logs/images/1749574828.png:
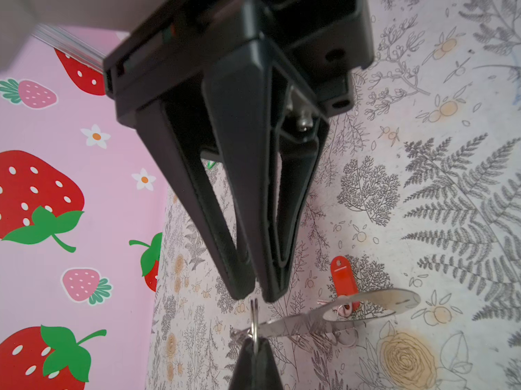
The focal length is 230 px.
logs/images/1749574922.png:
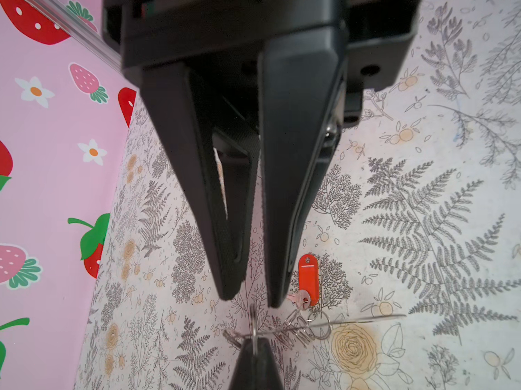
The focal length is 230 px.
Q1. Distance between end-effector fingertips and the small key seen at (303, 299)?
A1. 15.6cm away.

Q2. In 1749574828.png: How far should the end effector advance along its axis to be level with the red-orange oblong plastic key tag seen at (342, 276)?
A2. Roughly 11.5cm ahead of the tips.

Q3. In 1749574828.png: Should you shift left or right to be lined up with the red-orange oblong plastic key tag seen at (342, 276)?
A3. For the red-orange oblong plastic key tag seen at (342, 276), it's right.

